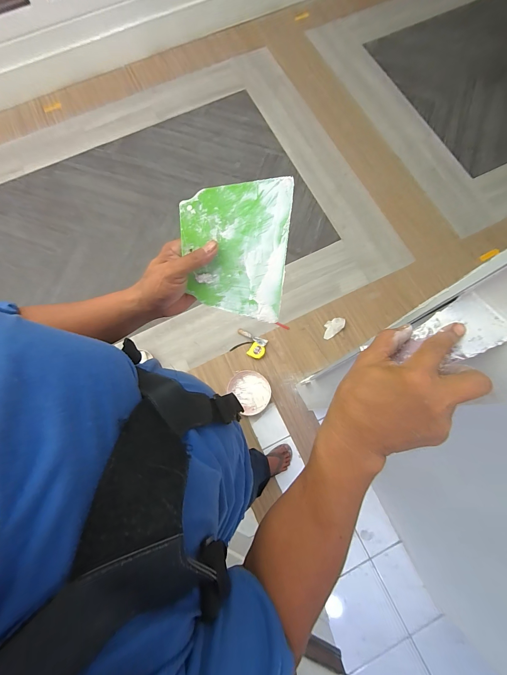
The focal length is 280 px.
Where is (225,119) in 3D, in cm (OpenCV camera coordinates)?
(-17.4, -133.7, 173.5)

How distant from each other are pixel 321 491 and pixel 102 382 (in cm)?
22.8

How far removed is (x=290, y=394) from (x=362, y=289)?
66.8 centimetres

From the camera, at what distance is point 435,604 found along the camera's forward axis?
1.133 m

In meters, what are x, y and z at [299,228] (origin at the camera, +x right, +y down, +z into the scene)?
(0.260, -0.612, 1.584)

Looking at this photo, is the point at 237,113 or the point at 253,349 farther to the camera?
the point at 237,113

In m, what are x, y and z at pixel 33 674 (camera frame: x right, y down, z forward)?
(-0.106, 0.163, 0.137)

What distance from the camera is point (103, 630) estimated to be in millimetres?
160

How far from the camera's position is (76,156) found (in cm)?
166.8

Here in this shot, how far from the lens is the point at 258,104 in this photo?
1693 millimetres

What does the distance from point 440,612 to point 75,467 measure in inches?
63.65

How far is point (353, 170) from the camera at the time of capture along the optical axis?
1.769 meters

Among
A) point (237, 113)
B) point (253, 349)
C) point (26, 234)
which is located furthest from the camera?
point (237, 113)

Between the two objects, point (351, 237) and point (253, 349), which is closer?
point (253, 349)

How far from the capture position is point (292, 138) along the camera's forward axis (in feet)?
5.496

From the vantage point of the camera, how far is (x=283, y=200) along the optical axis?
1.066ft

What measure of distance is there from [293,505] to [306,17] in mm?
2933

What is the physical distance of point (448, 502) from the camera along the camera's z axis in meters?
1.217

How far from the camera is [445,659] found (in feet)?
3.598

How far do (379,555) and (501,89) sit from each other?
2624 mm

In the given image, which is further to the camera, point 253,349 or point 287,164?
point 287,164

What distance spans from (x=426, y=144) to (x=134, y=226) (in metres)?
1.801

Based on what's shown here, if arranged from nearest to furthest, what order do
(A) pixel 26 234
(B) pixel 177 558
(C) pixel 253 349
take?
(B) pixel 177 558 < (C) pixel 253 349 < (A) pixel 26 234
